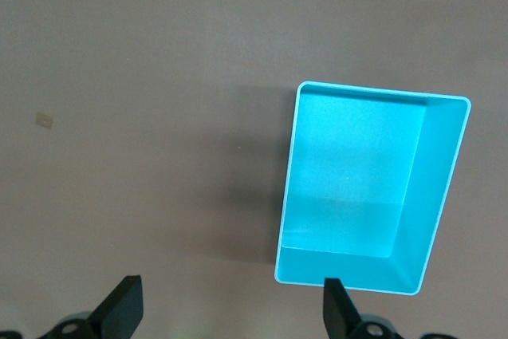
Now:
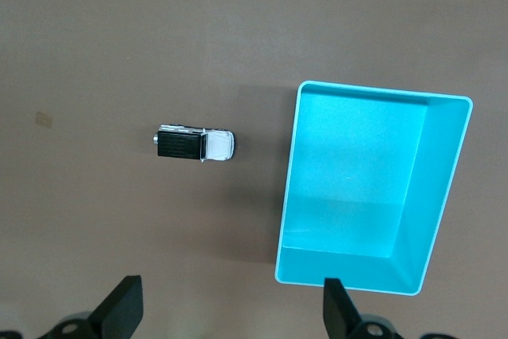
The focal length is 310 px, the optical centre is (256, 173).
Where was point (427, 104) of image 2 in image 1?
[426, 105]
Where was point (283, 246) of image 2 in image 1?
[283, 247]
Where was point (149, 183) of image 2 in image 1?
[149, 184]
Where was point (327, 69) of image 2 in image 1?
[326, 70]
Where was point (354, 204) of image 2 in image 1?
[353, 204]
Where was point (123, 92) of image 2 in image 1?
[123, 93]
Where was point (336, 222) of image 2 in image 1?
[336, 222]
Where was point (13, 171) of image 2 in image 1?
[13, 171]
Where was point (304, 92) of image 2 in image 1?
[303, 92]
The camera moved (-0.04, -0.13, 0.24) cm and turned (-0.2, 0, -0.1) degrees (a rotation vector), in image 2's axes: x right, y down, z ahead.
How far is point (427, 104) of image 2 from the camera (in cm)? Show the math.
Same point in image 1: (426, 105)
Lens distortion: small
Without the rotation = (426, 105) rotated by (0.2, 0, 0.1) degrees = (426, 104)
Disparity in x = 426 − 427 = -1 px, too small to triangulate
Depth by eye ≈ 51.2 cm
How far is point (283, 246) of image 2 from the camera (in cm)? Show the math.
Same point in image 1: (283, 247)
Lens distortion: small
Without the rotation = (283, 247) rotated by (0.2, 0, 0.1) degrees = (283, 246)
Disparity in x = 283 − 283 = 0 px, too small to triangulate
Depth by eye ≈ 59.5 cm
